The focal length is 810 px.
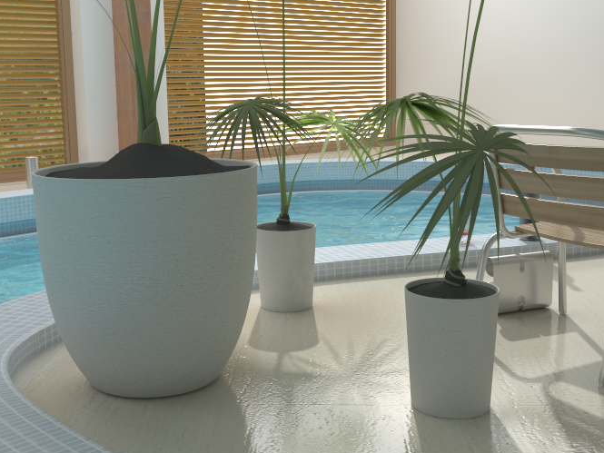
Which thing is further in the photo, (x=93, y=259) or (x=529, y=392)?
(x=529, y=392)

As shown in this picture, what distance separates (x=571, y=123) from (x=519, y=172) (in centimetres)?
812

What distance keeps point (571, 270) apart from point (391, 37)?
28.5 ft

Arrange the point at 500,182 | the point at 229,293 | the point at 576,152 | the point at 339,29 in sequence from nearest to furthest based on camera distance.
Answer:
the point at 229,293 → the point at 576,152 → the point at 500,182 → the point at 339,29

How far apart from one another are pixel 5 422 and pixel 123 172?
0.71 meters

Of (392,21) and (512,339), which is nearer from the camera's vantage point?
(512,339)

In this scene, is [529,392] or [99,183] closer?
[99,183]

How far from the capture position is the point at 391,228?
21.6ft

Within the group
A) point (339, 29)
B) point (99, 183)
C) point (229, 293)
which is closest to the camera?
point (99, 183)

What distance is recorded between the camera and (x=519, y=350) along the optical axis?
106 inches

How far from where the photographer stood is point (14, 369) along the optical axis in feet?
8.12

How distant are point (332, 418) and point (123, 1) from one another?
7.05 m

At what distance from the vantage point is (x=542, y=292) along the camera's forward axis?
316 centimetres

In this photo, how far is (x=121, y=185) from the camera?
204 cm

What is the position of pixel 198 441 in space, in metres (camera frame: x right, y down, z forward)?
(-0.26, 0.54, 2.00)

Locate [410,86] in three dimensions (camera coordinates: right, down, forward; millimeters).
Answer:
(1596, -2060, 11970)

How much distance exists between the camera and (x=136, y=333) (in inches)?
84.0

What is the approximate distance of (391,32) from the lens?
12.0m

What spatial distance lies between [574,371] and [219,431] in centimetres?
112

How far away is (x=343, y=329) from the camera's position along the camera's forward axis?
9.65 ft

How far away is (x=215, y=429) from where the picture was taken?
2071mm

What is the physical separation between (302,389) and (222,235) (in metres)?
0.53

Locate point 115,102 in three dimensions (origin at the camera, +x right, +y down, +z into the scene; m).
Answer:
(-2.03, -1.35, 8.62)
